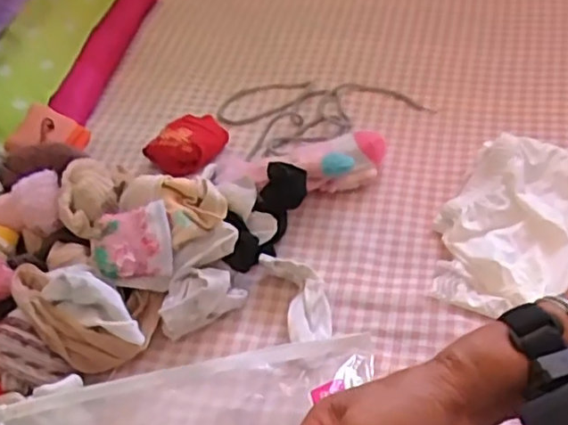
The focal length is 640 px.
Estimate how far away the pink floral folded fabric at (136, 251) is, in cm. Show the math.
Endpoints: (159, 200), (159, 292)
Real span ≈ 8.5 cm
Span in pixels = 292 − 200 = 92 px
Distance from the camera = focal length × real span / span in pixels = 640 × 8.5 / 92 = 59.1 cm
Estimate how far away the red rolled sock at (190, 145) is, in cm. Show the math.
Endpoints: (160, 172), (214, 118)
Real span ≈ 9.3 cm
Span in pixels = √((214 − 160)² + (172 − 118)²) = 76 px
Distance from the camera = focal length × real span / span in pixels = 640 × 9.3 / 76 = 78.3 cm
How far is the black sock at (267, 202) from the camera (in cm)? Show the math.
Endpoints: (288, 163), (231, 269)
Real span ≈ 12.6 cm
Span in pixels = √((288 − 231)² + (269 − 163)²) = 120 px
Distance from the camera = focal length × real span / span in pixels = 640 × 12.6 / 120 = 67.2 cm
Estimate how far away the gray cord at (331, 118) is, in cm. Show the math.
Endpoints: (217, 117), (433, 110)
Real span ≈ 28.0 cm
Span in pixels = √((433 − 217)² + (117 − 110)²) = 216 px
Distance from the camera = focal length × real span / span in pixels = 640 × 28.0 / 216 = 83.0 cm
